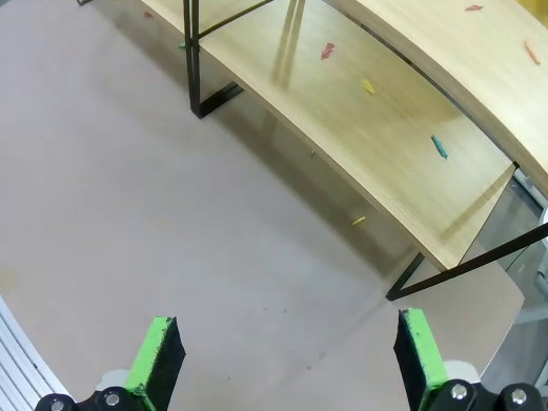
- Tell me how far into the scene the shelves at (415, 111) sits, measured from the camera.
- 43.7 centimeters.
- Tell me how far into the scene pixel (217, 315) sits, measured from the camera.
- 47.6 centimeters.
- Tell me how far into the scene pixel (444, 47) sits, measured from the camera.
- 23.5 centimeters.
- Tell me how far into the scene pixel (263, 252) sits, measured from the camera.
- 51.6 centimeters.
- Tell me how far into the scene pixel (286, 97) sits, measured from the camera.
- 41.8 centimeters.
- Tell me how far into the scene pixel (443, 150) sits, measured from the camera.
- 41.9 centimeters.
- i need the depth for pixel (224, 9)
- 46.7 centimeters.
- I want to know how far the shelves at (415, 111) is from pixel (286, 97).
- 16.1 centimeters.
